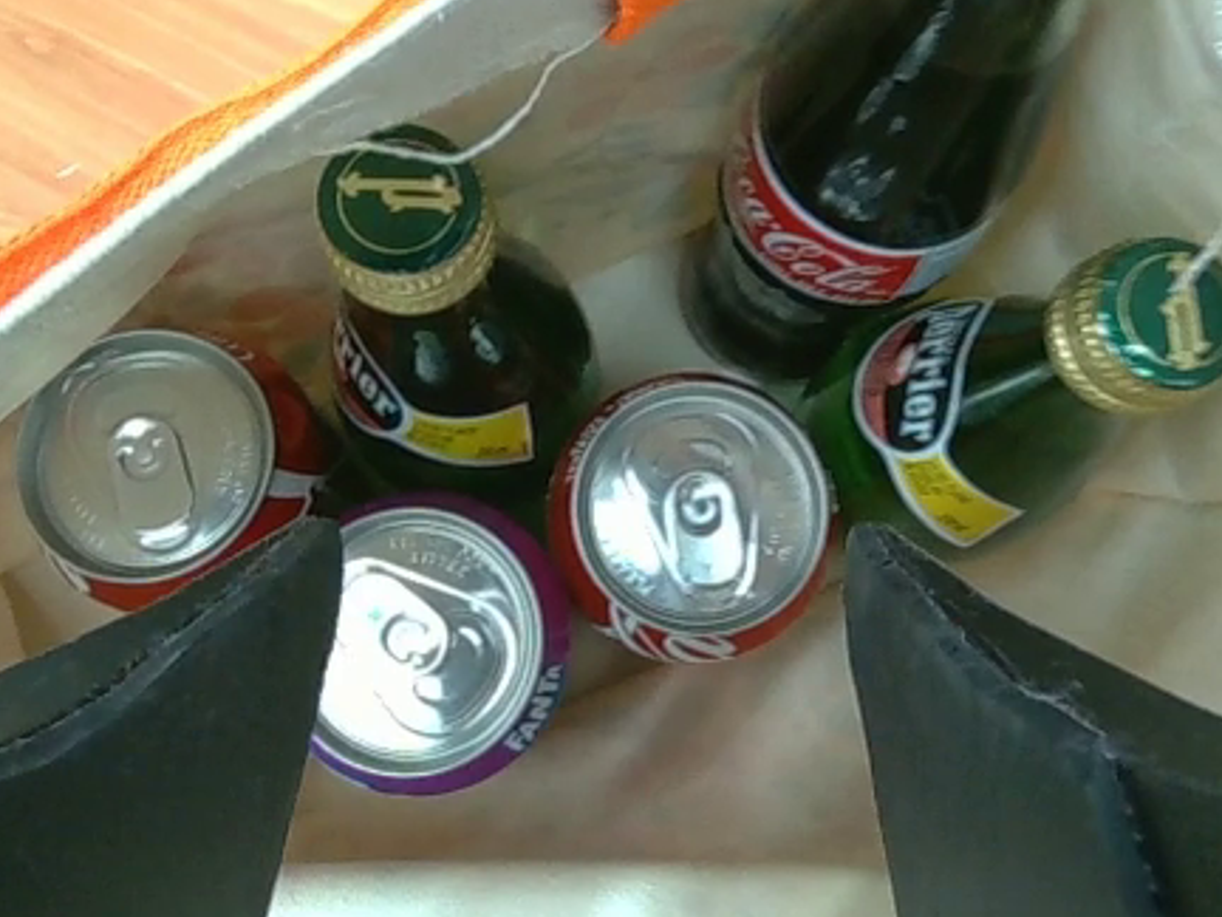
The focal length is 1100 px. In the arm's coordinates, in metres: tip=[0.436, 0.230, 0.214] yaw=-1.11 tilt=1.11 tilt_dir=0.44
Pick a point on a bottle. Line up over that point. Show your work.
Bottle: pixel (872, 162)
Where the gripper would land: (585, 594)
Error right in the image ≈ 0.052 m
Error up in the image ≈ 0.075 m
Image right, in the arm's axes = (cos(yaw), sin(yaw)) = (cos(-1.11), sin(-1.11)) = (0.445, -0.896)
Image up, in the arm's axes = (-sin(yaw), cos(yaw)) = (0.896, 0.445)
Move = error right × image right + error up × image up = 0.052 × (0.445, -0.896) + 0.075 × (0.896, 0.445) = (0.090, -0.013) m
Goal = tip + move = (0.436, 0.230) + (0.090, -0.013) = (0.526, 0.217) m
Length of the move = √(0.090² + (-0.013)²) = 0.091 m
Lined up to begin with (within 0.02 m)? 0.091 ≥ 0.02, so no
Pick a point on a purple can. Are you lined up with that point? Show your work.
Purple can: pixel (434, 641)
Where the gripper would land: (585, 594)
Error right in the image ≈ -0.031 m
Error up in the image ≈ -0.010 m
Image right, in the arm's axes = (cos(yaw), sin(yaw)) = (cos(-1.11), sin(-1.11)) = (0.445, -0.896)
Image up, in the arm's axes = (-sin(yaw), cos(yaw)) = (0.896, 0.445)
Move = error right × image right + error up × image up = -0.031 × (0.445, -0.896) + (-0.010) × (0.896, 0.445) = (-0.023, 0.023) m
Goal = tip + move = (0.436, 0.230) + (-0.023, 0.023) = (0.413, 0.253) m
Length of the move = √((-0.023)² + 0.023²) = 0.033 m
Lined up (within 0.02 m)? 0.033 ≥ 0.02, so no
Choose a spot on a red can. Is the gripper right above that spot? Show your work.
Red can: pixel (691, 513)
Where the gripper would land: (585, 594)
Error right in the image ≈ 0.021 m
Error up in the image ≈ 0.016 m
Image right, in the arm's axes = (cos(yaw), sin(yaw)) = (cos(-1.11), sin(-1.11)) = (0.445, -0.896)
Image up, in the arm's axes = (-sin(yaw), cos(yaw)) = (0.896, 0.445)
Move = error right × image right + error up × image up = 0.021 × (0.445, -0.896) + 0.016 × (0.896, 0.445) = (0.024, -0.012) m
Goal = tip + move = (0.436, 0.230) + (0.024, -0.012) = (0.460, 0.218) m
Length of the move = √(0.024² + (-0.012)²) = 0.027 m
Lined up (within 0.02 m)? 0.027 ≥ 0.02, so no
